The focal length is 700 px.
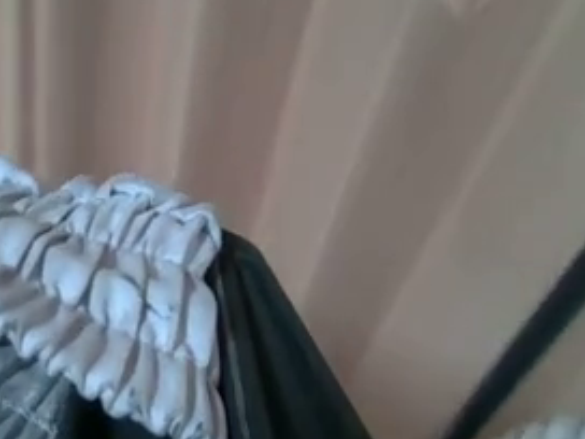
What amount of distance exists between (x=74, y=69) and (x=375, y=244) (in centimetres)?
37.5

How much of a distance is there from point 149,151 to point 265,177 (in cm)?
14.0

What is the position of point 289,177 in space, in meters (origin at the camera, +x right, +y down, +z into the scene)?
(-0.007, -0.044, 0.769)

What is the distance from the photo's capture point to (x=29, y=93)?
79.2 centimetres

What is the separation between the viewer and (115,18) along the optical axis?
0.695 m

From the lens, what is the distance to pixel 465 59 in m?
0.647

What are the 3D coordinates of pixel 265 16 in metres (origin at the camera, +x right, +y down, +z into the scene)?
(-0.027, -0.179, 0.648)

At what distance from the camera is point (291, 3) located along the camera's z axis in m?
0.637

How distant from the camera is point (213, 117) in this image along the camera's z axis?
735 mm

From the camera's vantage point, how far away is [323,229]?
0.806 meters

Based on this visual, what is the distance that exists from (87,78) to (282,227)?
0.273 metres

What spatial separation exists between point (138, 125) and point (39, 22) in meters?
0.152

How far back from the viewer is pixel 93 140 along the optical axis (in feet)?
2.620

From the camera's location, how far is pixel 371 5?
637 mm

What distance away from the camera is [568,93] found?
64.4 cm

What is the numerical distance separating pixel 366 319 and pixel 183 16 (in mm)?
409

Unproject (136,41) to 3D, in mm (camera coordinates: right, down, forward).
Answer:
(-159, -181, 714)

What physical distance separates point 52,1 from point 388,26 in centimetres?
32.9
